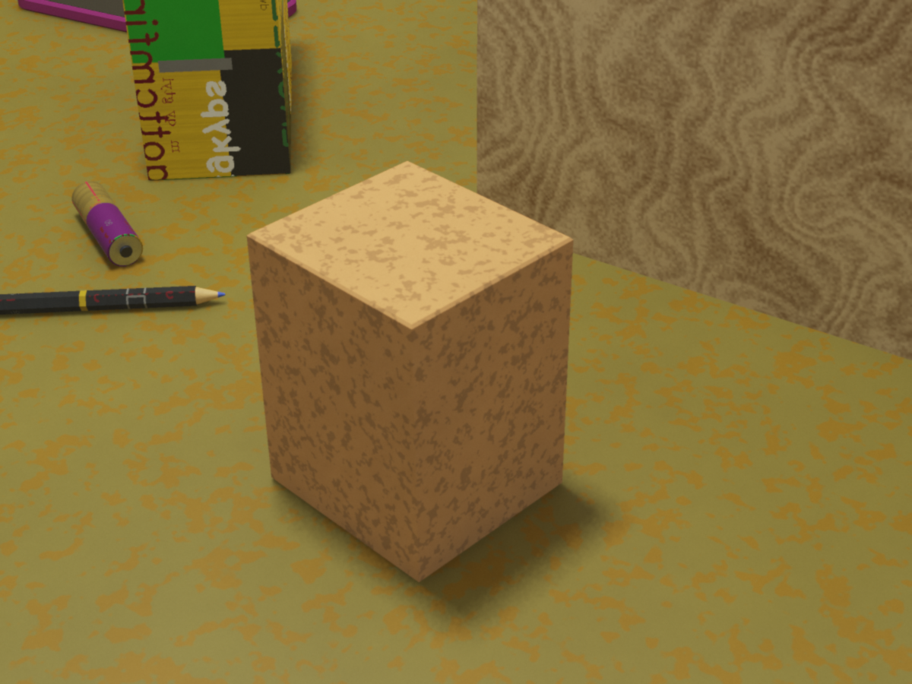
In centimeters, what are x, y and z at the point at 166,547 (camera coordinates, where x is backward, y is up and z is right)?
(-43.6, -6.2, -8.7)

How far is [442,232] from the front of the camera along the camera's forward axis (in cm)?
41.0

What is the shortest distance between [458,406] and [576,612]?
0.227 ft

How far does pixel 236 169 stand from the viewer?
0.627 meters

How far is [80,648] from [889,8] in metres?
0.311

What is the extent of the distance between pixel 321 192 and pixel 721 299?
180mm

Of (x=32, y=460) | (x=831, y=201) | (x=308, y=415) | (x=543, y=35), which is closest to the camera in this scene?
(x=308, y=415)

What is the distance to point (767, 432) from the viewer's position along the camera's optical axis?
0.480m

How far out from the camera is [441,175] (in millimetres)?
630

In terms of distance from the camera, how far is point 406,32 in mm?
761

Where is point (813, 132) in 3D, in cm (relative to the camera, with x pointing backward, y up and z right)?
(-49.1, 7.1, 12.1)

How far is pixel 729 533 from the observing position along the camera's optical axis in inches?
17.31

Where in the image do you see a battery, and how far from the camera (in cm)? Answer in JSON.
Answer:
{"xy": [107, 223], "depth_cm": 56.9}

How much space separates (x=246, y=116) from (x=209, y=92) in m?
0.019

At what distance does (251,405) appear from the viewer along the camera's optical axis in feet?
1.622

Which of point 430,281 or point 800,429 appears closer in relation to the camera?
point 430,281

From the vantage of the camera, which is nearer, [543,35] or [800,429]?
[800,429]

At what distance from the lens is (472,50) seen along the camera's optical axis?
2.430 ft
